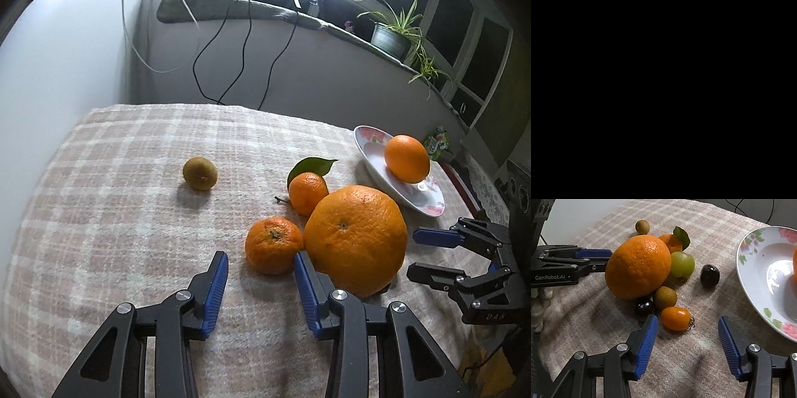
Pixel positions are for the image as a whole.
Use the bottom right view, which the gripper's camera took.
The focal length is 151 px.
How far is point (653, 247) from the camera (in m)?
0.133
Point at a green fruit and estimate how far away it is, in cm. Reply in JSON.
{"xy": [682, 264], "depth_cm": 16.9}
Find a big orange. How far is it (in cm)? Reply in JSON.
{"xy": [639, 267], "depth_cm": 12.3}
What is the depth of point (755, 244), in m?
0.176
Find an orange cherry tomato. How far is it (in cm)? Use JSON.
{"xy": [675, 319], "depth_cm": 13.3}
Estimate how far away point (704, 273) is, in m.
0.166
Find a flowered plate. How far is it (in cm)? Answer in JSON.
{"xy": [778, 273], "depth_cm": 17.0}
